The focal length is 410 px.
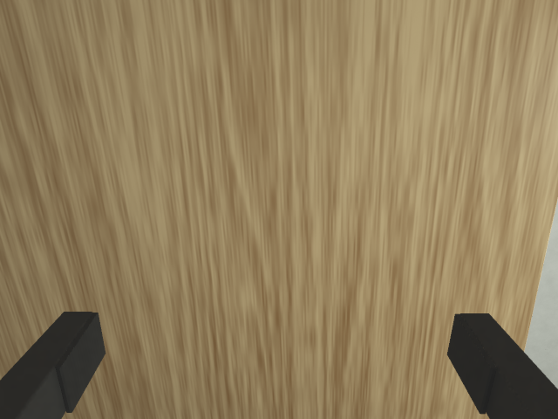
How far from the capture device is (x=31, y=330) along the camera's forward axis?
0.47 meters

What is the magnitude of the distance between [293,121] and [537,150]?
0.807 ft

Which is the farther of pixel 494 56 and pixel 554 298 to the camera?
pixel 554 298

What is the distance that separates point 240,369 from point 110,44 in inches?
15.09

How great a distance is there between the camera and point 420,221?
43.3 cm

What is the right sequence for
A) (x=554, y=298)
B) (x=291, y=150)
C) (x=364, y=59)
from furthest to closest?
1. (x=554, y=298)
2. (x=291, y=150)
3. (x=364, y=59)

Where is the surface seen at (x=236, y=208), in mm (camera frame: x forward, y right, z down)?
(424, -44, -1)

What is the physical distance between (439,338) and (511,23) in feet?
1.13

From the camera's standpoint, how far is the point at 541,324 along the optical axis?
1568 millimetres

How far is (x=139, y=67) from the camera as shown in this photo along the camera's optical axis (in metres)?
0.37

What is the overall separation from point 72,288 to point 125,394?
0.16 meters

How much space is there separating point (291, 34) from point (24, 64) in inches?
9.56

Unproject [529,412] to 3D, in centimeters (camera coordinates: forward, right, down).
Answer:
(7.8, 4.8, 3.9)

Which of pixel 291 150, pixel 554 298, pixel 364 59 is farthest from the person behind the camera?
pixel 554 298

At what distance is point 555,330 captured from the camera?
158.0cm

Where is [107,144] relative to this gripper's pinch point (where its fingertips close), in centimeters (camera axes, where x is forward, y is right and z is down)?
(28.8, -16.6, -9.6)

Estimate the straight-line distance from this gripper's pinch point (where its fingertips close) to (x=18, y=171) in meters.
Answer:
0.40

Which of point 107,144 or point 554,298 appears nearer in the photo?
point 107,144

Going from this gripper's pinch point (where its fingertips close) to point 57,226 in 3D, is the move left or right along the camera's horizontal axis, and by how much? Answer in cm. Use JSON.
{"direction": "left", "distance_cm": 23.2}

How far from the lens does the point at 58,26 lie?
360 mm

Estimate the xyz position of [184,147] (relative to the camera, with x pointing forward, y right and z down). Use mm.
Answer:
(401, -93, -60)

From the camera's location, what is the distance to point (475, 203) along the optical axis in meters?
0.43

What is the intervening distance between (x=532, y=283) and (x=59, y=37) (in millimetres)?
546

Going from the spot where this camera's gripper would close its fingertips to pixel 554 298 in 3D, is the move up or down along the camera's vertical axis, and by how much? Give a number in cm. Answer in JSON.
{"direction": "down", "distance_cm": 29.7}

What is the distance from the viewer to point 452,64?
1.237 feet

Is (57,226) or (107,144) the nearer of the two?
(107,144)

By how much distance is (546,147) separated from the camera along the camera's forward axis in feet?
1.34
